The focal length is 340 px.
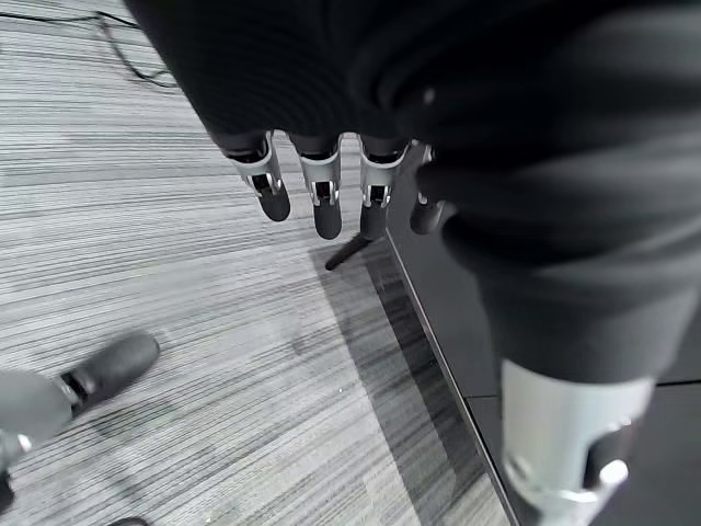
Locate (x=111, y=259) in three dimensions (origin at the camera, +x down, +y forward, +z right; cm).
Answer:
(-4.1, 55.3, -38.8)

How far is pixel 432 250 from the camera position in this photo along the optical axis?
52.0 centimetres

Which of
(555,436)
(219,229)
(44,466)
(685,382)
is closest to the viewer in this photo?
(555,436)

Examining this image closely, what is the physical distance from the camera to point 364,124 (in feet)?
0.261

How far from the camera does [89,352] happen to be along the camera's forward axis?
0.500 m

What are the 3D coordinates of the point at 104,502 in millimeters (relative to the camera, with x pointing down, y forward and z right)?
(286, 458, -331)

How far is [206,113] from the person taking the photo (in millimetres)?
83

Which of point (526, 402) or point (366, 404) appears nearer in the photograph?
point (526, 402)

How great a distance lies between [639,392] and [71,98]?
83.7cm

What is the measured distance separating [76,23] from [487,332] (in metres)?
0.912

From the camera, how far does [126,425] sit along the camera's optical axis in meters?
0.496

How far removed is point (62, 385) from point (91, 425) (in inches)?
2.82

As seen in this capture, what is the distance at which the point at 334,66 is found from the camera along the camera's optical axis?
0.063 metres

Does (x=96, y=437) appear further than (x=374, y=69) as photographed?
Yes

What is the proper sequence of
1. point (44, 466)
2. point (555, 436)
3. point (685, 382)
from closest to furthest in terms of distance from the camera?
point (555, 436) < point (685, 382) < point (44, 466)

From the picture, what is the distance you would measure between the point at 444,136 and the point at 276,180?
10.1 cm

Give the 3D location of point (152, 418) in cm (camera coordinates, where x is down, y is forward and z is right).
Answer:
(19.6, 51.5, -29.9)

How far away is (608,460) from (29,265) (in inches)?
26.51

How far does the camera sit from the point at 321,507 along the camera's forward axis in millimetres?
603

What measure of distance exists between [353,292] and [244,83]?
2.352ft

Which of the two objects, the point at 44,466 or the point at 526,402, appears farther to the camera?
the point at 44,466

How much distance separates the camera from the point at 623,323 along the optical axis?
2.73 inches

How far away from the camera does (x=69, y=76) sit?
1.987 ft
